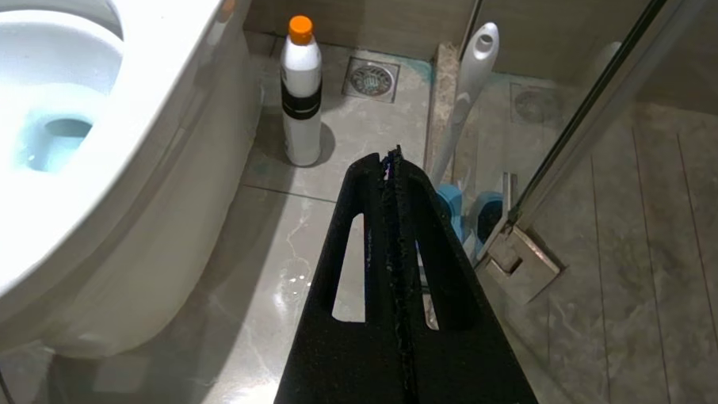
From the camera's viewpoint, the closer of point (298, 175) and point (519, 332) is point (519, 332).
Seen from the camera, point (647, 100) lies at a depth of 30.5 cm.
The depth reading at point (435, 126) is 89.1 cm.
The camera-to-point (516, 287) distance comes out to 49.9 cm.
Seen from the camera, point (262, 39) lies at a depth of 102.9 cm.
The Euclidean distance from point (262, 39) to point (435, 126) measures 40.7 cm.
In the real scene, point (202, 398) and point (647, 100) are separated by 62.3 cm, point to point.
